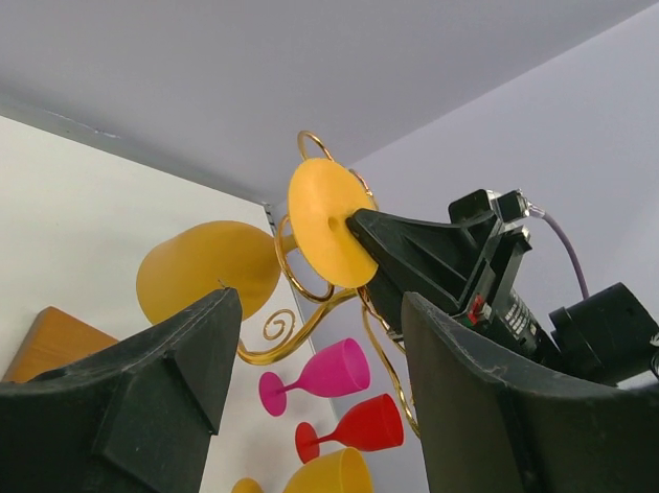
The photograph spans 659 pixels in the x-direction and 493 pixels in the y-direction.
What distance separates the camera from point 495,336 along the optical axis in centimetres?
26.0

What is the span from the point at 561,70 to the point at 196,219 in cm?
76.2

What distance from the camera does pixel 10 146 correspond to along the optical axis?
46.7 centimetres

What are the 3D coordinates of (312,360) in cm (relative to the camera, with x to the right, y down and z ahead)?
(-2.7, 18.0, 64.2)

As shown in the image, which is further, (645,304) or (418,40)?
(645,304)

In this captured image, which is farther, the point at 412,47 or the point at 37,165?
the point at 412,47

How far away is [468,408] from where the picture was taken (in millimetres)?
73

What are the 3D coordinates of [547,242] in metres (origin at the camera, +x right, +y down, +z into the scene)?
(0.427, -0.007, 0.794)

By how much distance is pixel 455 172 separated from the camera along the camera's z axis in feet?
2.854

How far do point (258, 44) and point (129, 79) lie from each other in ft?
0.576

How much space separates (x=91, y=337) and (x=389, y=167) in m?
0.690

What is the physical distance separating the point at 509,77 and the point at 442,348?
2.917 ft

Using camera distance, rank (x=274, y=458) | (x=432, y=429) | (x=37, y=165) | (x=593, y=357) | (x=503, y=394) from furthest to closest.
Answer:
(x=274, y=458) > (x=37, y=165) > (x=593, y=357) > (x=432, y=429) > (x=503, y=394)

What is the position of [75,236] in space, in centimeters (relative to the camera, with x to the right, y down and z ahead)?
(-30.4, -1.2, 49.0)

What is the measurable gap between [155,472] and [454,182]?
863 millimetres

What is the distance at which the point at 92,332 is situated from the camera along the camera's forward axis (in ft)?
1.418

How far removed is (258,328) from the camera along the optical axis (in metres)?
0.739

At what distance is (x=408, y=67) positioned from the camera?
0.691 metres

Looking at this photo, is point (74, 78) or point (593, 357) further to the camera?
point (74, 78)

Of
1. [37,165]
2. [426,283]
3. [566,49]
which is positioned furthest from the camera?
[566,49]

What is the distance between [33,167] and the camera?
0.481 m

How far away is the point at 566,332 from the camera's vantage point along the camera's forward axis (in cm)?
27.0

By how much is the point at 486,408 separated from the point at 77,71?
23.45 inches
